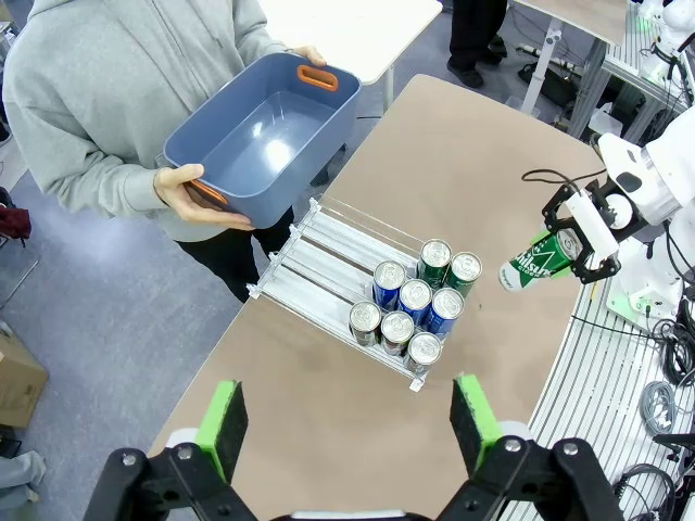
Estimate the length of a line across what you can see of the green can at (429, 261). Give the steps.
Real size ≈ 4.9 cm
Opposite edges: (419, 258), (447, 267)
Size in pixels = √((447 − 419)² + (267 − 258)²) = 29 px
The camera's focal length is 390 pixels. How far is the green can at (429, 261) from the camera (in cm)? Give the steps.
Distance from the camera = focal length × real size ÷ size in pixels = 390 × 4.9 ÷ 29 = 65.9 cm
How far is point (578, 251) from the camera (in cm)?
47.9
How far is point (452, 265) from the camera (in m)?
0.62
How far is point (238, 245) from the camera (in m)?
1.01
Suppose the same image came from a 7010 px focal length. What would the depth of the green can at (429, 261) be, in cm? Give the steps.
Distance from the camera = focal length × real size ÷ size in pixels = 7010 × 4.9 ÷ 29 = 1184.4 cm
